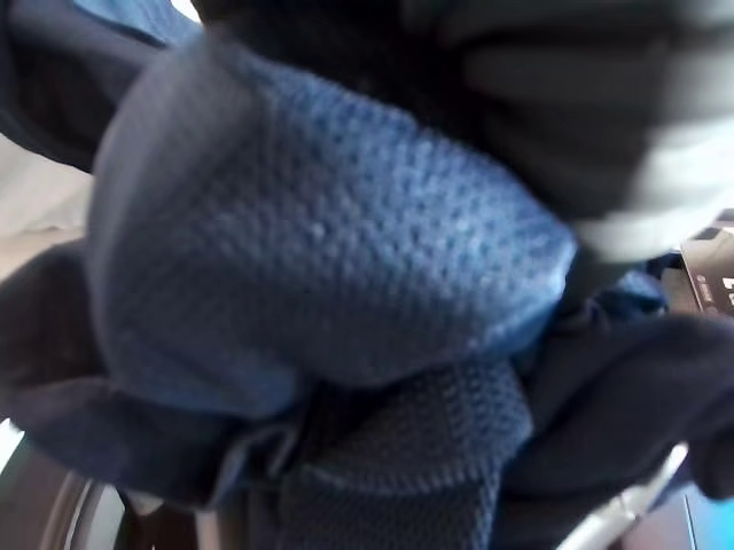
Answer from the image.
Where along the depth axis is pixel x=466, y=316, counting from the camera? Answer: ~53 mm
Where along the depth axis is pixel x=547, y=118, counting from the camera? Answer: ~52 mm
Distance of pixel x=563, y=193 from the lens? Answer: ~58 mm
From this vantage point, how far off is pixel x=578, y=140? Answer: ~52 mm
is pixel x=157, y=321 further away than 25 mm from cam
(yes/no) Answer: yes
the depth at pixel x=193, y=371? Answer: ~60 mm
